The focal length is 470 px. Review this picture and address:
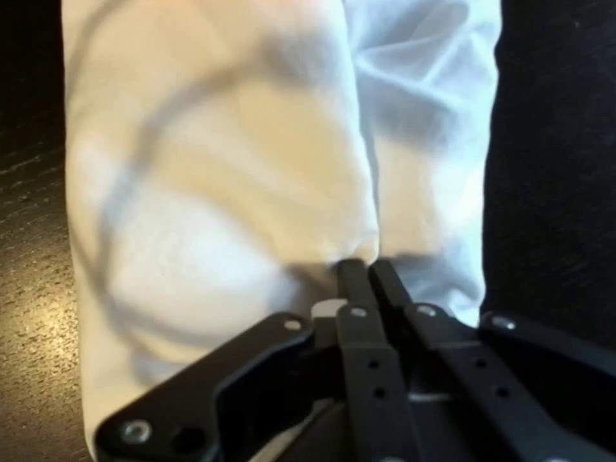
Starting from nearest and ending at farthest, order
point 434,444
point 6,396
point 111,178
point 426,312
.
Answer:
1. point 434,444
2. point 426,312
3. point 111,178
4. point 6,396

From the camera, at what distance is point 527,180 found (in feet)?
0.677

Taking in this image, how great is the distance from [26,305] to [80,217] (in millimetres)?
57

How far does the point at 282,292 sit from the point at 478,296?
0.234 feet

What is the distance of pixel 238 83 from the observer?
0.520 ft

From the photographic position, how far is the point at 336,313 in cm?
13.0

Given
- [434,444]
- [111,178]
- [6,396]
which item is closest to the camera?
[434,444]

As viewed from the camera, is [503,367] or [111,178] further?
[111,178]

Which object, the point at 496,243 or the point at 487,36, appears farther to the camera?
the point at 496,243

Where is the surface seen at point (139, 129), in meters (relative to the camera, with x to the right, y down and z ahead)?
(-0.058, -0.035, 0.159)

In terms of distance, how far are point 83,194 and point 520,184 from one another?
6.86 inches

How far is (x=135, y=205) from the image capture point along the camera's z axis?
158 millimetres

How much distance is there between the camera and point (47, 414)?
0.188m

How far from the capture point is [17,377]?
0.610ft

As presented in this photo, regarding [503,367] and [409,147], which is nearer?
[503,367]

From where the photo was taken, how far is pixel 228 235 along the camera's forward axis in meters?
0.160

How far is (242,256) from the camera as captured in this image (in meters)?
0.160

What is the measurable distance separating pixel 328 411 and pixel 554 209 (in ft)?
0.521

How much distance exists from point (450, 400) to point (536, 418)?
0.062ft

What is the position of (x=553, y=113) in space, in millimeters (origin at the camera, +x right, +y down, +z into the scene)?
(103, -50, 206)

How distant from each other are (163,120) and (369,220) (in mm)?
78

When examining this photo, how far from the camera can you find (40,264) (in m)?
0.185

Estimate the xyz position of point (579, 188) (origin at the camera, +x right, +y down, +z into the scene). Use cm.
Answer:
(11.6, -1.8, 20.9)
